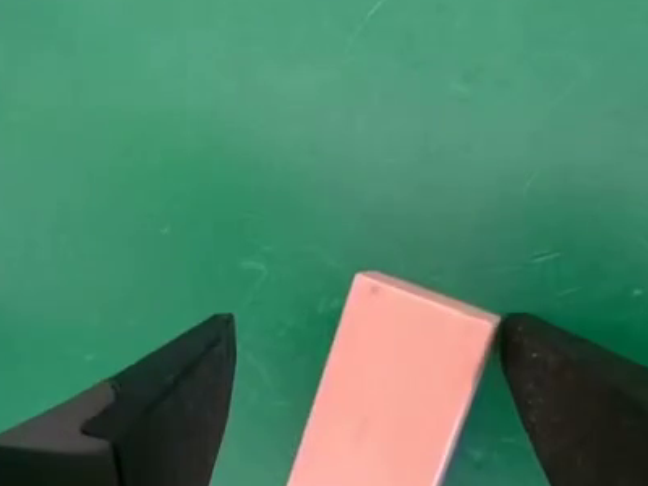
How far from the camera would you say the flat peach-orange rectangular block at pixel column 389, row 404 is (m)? Measured from the camera, the flat peach-orange rectangular block at pixel column 389, row 404 is 0.108 m away.
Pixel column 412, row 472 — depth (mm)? From where the picture was taken, pixel column 412, row 472 is about 106 mm away.
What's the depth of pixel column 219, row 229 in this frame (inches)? The range from the camera to pixel column 219, row 229 is 5.4 in.
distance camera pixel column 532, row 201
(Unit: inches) The z-distance from the camera to pixel column 532, row 201 is 4.2 in.
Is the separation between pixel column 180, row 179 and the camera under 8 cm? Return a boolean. false
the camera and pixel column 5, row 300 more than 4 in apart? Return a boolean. true
